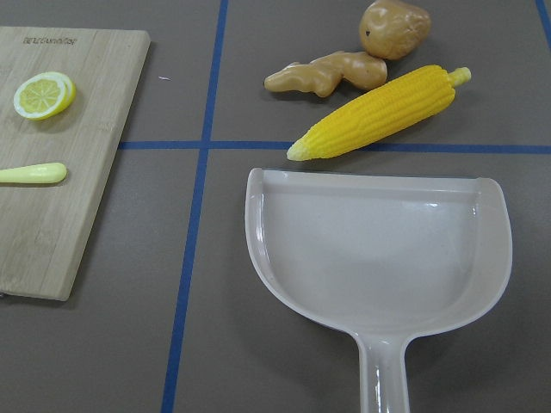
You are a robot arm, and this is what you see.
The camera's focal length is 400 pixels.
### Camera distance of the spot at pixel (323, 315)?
35.3 cm

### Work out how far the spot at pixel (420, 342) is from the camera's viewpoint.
34.1 cm

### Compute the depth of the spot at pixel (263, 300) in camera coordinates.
36.3 cm

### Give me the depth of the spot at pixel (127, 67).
46.4 cm

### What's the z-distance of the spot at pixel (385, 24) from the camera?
40.8 cm

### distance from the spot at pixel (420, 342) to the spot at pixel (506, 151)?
21.7 cm

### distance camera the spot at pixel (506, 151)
40.9 cm

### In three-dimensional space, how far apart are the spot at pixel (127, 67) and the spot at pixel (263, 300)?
31.2 cm

